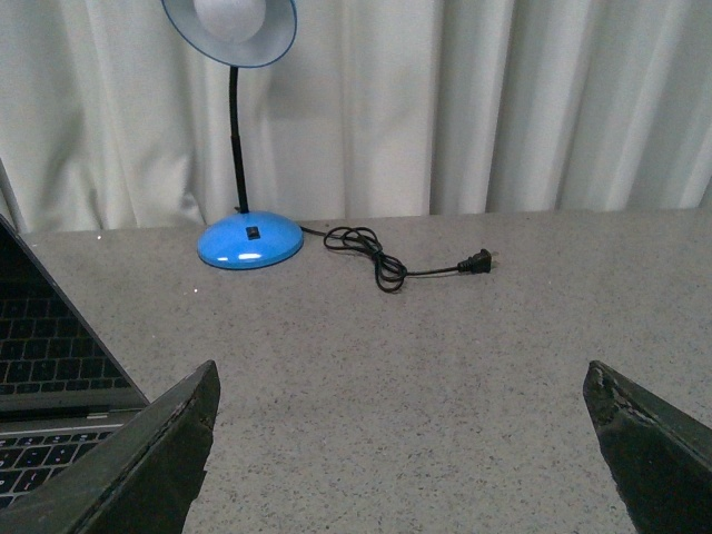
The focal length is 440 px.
By how much should the gripper move forward to bring its tips level with the blue desk lamp?
The forward distance from the fingertips along the approach axis to the blue desk lamp is 37.6 centimeters.
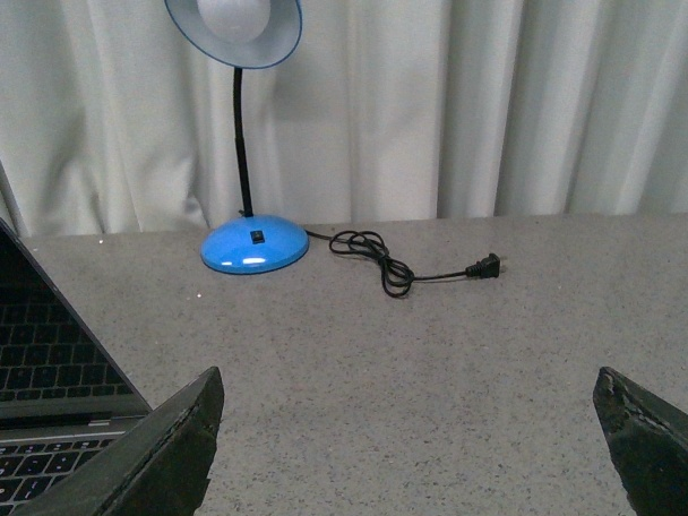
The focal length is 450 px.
By how much should the gripper move forward to bring its tips level with the blue desk lamp?
The forward distance from the fingertips along the approach axis to the blue desk lamp is 37.4 centimeters.
